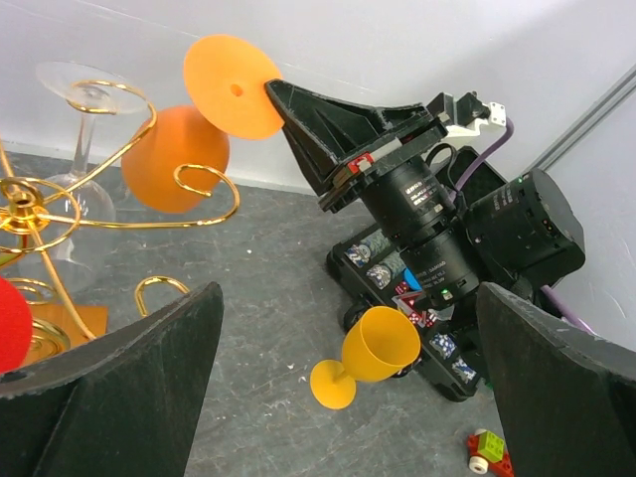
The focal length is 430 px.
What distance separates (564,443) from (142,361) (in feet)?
0.296

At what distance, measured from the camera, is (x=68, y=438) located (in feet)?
0.234

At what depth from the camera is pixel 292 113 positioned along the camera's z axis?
0.992ft

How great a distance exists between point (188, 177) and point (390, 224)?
17.2 cm

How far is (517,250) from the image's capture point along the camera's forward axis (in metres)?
0.264

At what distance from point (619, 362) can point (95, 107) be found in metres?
0.343

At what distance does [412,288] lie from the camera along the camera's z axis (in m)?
0.744

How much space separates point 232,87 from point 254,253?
0.444 m

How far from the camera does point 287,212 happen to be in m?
0.813

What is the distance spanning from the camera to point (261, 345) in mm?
627

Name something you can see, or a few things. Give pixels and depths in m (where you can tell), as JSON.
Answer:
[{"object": "orange glass", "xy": [173, 160]}, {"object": "small brick toy", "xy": [489, 452], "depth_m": 0.621}, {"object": "rack", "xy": [20, 204], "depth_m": 0.261}]

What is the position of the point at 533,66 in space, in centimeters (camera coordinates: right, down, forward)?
(39.6, -31.8, 75.4)

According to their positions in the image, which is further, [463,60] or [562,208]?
[463,60]

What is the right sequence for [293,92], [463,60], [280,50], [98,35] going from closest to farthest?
[293,92] < [98,35] < [280,50] < [463,60]

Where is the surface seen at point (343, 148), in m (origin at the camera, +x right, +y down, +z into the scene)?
(0.019, -0.065, 0.308)

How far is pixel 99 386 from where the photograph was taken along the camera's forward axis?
8.0cm

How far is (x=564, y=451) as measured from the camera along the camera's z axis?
8.4cm

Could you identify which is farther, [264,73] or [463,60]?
[463,60]
